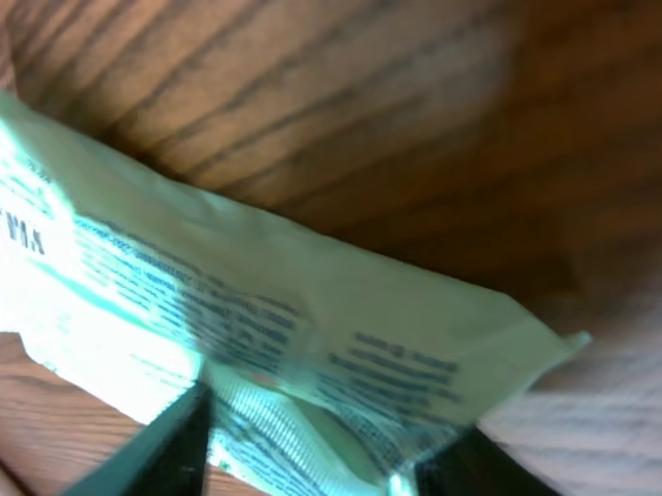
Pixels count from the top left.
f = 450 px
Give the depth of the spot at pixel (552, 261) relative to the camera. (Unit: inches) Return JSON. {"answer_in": 3.0}
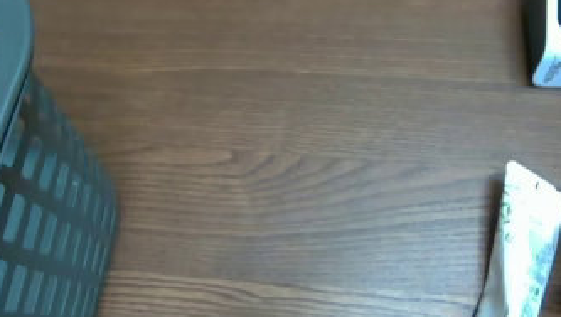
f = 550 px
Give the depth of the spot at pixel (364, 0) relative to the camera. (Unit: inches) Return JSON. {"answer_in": 23.0}
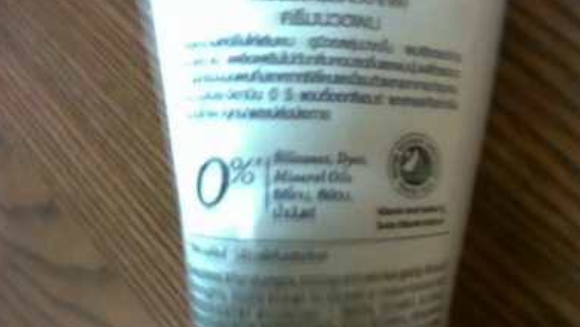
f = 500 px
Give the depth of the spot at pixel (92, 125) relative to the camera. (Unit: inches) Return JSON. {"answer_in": 6.0}
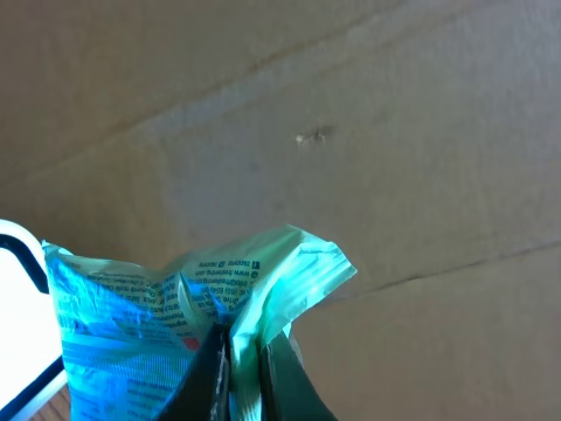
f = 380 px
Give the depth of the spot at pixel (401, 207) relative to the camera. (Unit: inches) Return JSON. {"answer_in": 8.8}
